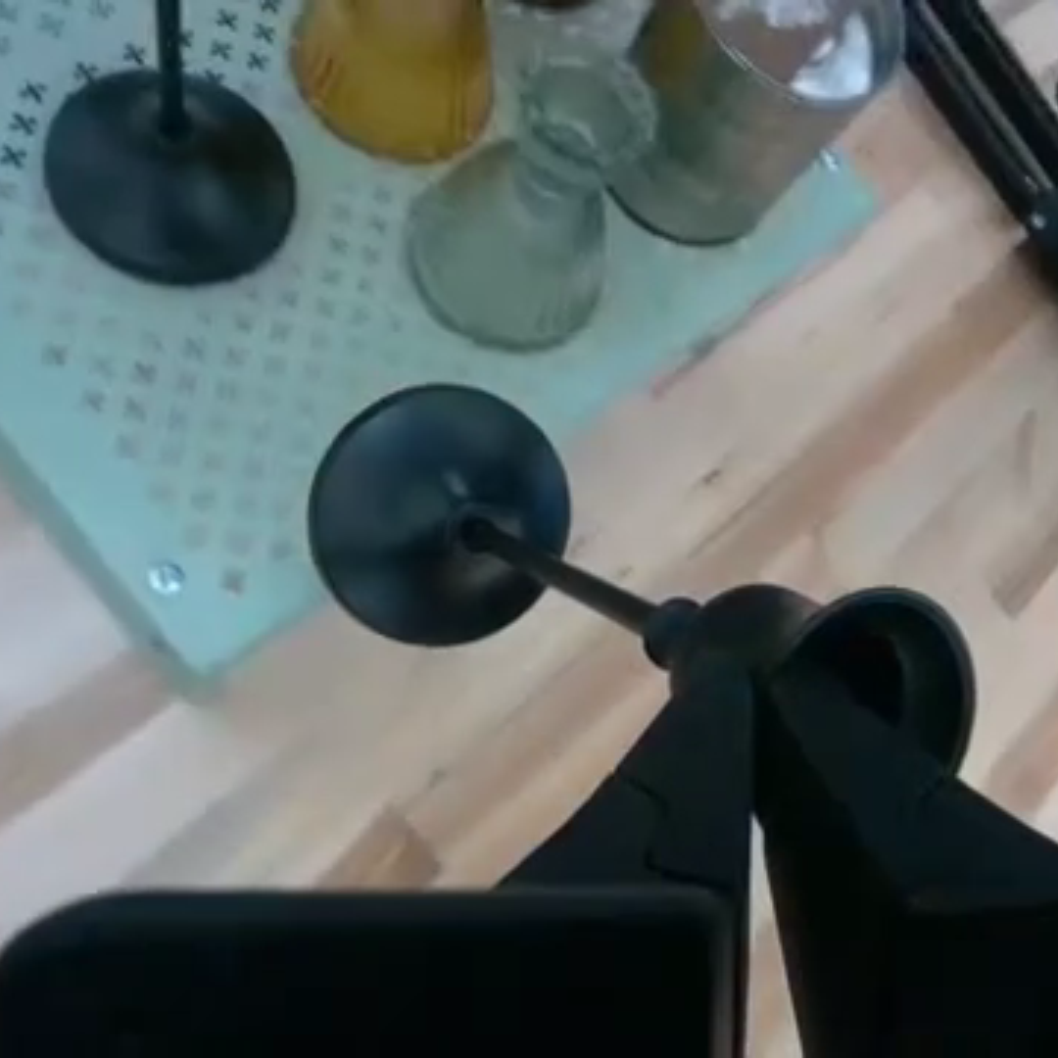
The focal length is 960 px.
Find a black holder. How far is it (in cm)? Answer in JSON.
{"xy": [168, 163], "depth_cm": 27.6}
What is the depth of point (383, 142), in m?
0.318
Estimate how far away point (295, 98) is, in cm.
31.4
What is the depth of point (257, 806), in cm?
40.1
